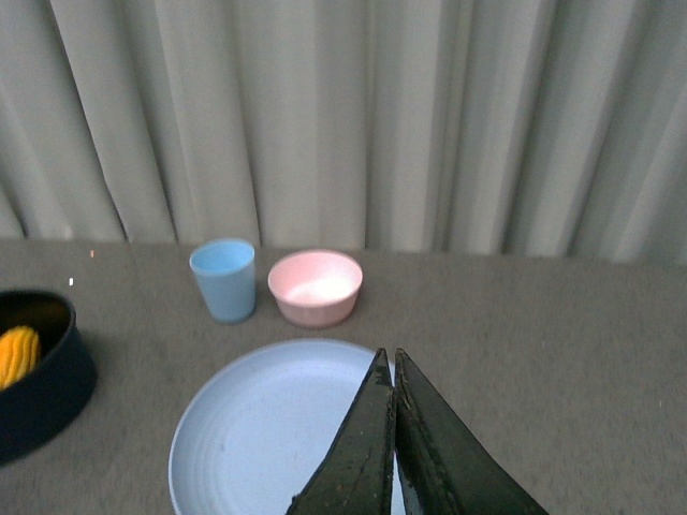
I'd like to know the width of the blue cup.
68 mm
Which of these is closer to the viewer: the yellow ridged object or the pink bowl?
the yellow ridged object
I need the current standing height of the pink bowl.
44 mm
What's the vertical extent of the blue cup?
83 mm
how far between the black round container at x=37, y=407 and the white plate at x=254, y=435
193 mm
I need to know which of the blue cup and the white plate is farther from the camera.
the blue cup
